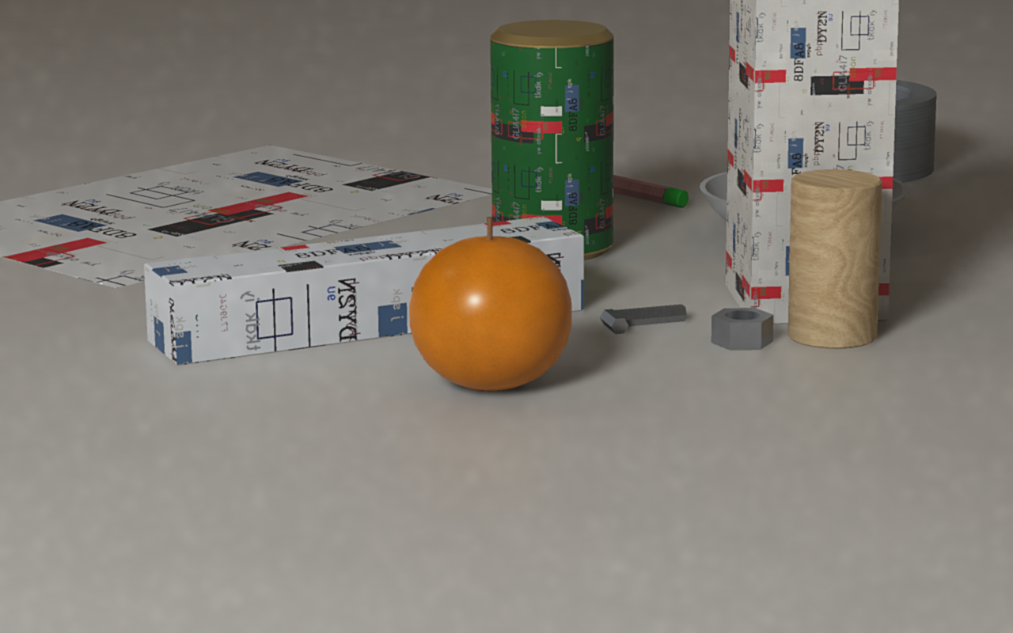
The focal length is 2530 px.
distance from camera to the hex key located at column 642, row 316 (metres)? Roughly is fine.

Its depth is about 1.2 metres.

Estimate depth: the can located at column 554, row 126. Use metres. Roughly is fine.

The can located at column 554, row 126 sits about 1.3 metres away.

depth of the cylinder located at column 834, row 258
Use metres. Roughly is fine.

It's about 1.2 metres away.

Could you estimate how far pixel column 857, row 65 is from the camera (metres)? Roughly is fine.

1.2 metres or so.

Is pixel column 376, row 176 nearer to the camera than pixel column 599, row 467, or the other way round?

That would be pixel column 599, row 467.

